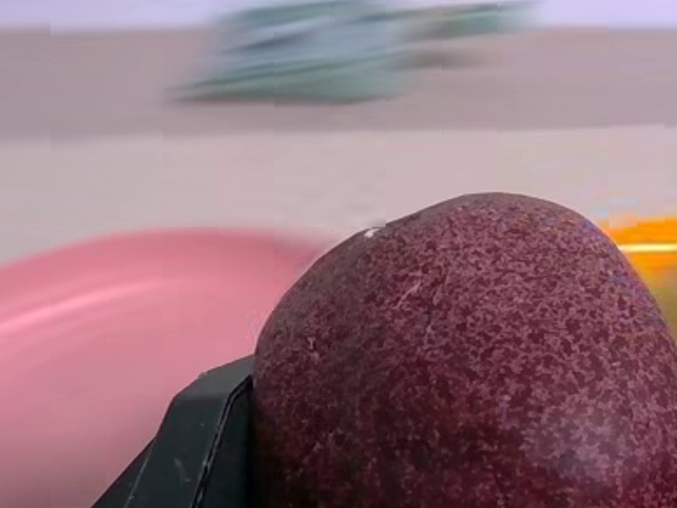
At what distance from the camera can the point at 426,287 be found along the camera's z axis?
0.073 meters

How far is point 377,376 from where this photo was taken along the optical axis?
68 millimetres

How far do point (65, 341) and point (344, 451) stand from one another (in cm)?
17.1

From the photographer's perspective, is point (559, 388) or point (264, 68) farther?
point (264, 68)

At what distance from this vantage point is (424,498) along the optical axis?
6.2 centimetres

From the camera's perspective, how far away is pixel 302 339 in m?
0.078

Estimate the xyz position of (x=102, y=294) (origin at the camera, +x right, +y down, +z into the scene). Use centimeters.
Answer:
(-7.6, 1.3, 22.8)

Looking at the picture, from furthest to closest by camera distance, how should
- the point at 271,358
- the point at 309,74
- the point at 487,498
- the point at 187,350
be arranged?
the point at 309,74 → the point at 187,350 → the point at 271,358 → the point at 487,498

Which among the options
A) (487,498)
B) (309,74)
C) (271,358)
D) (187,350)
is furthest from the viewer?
(309,74)

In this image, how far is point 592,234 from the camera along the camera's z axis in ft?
0.272

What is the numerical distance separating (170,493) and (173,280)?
0.578 ft

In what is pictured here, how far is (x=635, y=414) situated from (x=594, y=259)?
0.064 feet

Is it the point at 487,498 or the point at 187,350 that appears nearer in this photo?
the point at 487,498

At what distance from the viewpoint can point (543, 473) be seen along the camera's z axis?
0.198ft

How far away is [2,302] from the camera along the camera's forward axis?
0.703 feet

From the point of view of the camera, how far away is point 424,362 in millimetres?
67

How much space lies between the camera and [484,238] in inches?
3.07

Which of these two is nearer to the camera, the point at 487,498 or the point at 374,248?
the point at 487,498

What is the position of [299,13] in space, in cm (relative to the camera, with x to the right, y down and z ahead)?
(-2.6, -16.2, 48.6)

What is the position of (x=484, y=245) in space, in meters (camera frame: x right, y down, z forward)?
(0.016, -0.001, 0.077)

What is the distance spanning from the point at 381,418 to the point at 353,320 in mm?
12

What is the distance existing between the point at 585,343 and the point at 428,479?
0.068ft
